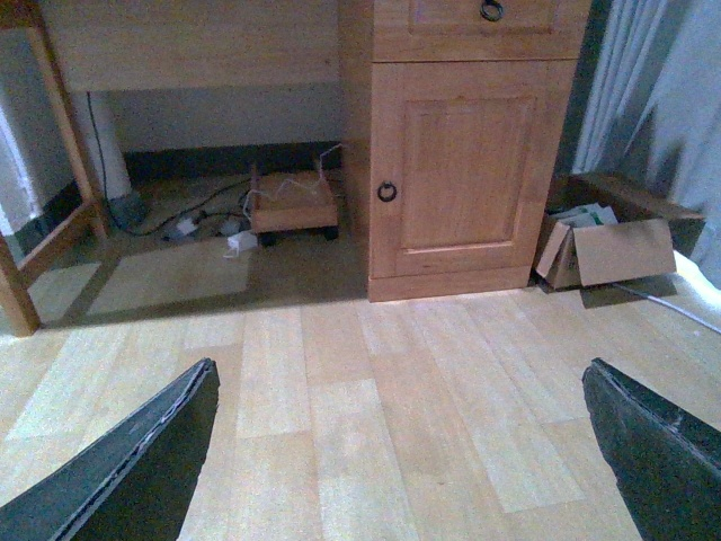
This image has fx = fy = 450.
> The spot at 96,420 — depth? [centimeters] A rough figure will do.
The camera is 77 cm from the spot at 96,420.
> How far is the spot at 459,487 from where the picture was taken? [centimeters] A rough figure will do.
It's 67 cm away.
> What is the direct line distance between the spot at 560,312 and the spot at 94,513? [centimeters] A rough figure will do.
About 109 cm, straight-line.
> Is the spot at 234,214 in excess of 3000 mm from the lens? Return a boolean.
false
